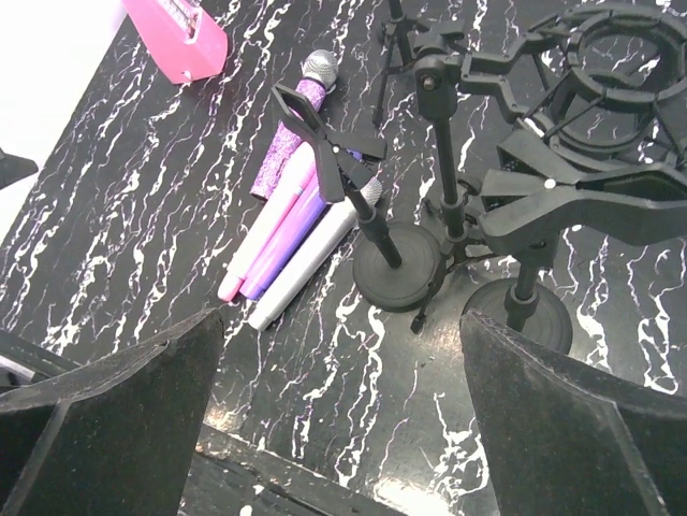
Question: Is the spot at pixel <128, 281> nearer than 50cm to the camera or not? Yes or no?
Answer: no

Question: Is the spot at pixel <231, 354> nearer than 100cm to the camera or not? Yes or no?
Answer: yes

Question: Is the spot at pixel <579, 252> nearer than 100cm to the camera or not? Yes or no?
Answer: yes

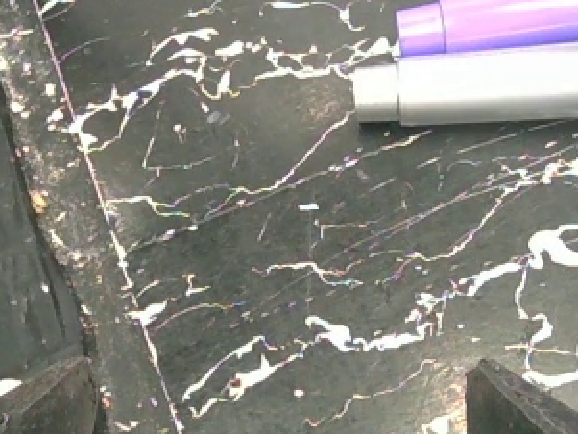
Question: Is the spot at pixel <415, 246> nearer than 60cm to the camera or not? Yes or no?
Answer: yes

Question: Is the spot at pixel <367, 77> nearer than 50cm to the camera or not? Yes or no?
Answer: yes

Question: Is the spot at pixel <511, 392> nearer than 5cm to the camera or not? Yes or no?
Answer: no

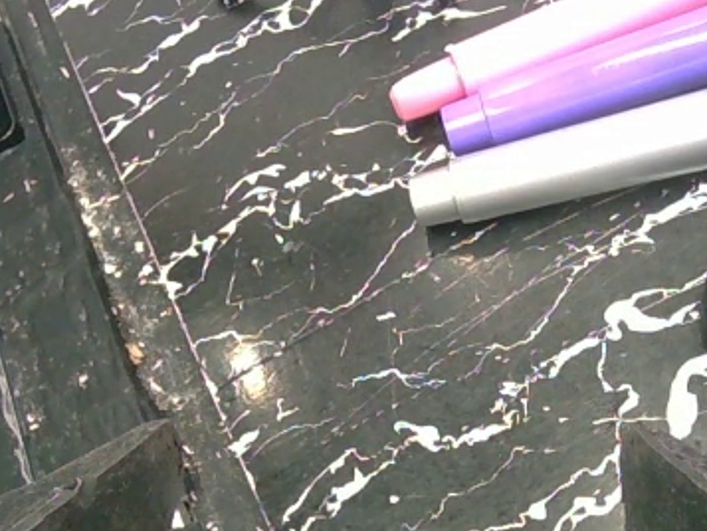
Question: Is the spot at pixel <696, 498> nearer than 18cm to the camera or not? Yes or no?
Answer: yes

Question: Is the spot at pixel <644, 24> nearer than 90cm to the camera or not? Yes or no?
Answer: yes

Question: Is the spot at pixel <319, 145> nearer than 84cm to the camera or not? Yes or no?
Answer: yes

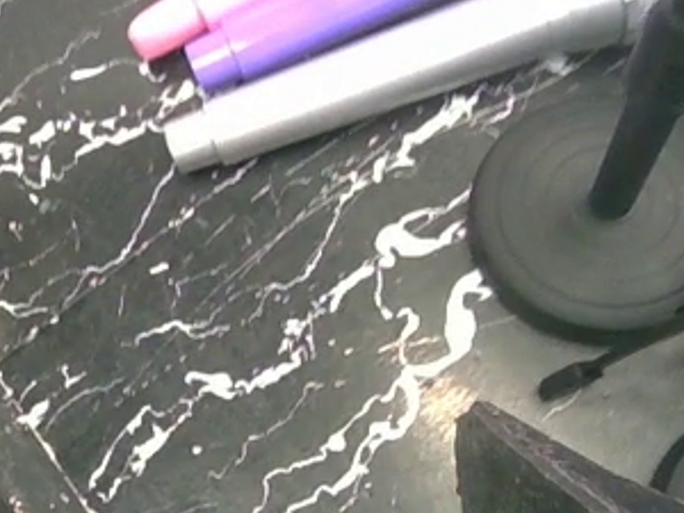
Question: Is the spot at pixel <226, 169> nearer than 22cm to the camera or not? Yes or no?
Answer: no

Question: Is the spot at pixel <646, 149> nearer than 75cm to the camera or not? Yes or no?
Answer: yes

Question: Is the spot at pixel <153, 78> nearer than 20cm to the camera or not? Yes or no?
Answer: no

